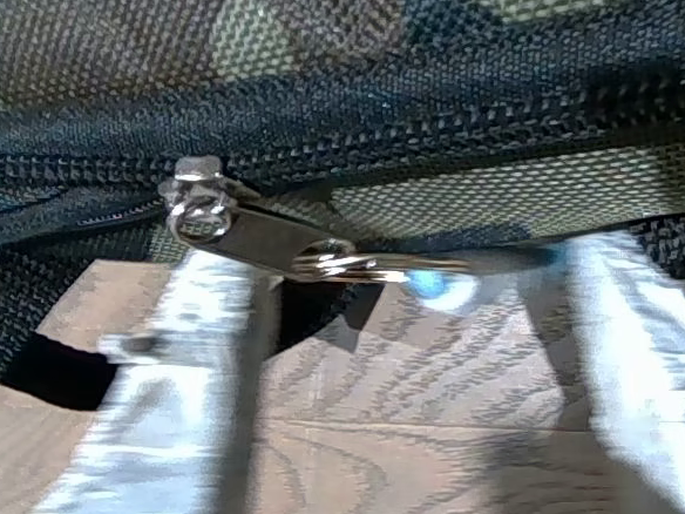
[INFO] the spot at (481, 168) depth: 88 mm
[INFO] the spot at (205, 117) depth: 91 mm
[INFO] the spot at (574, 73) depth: 76 mm
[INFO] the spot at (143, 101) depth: 93 mm
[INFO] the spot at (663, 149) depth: 82 mm
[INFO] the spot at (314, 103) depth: 86 mm
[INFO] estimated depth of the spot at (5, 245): 136 mm
